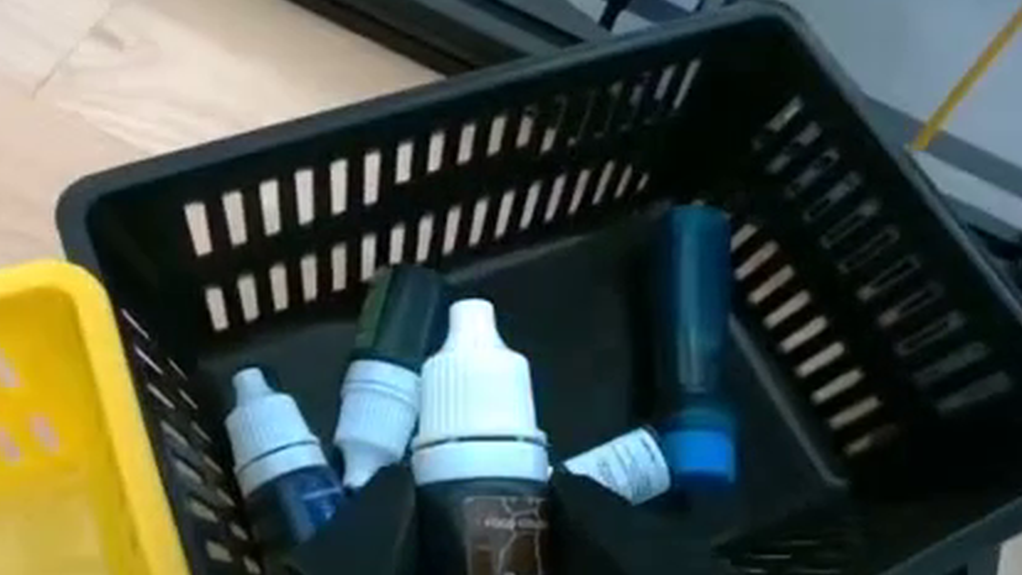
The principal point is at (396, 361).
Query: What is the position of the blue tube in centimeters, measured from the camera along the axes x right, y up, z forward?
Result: 6.8, 2.1, 18.3
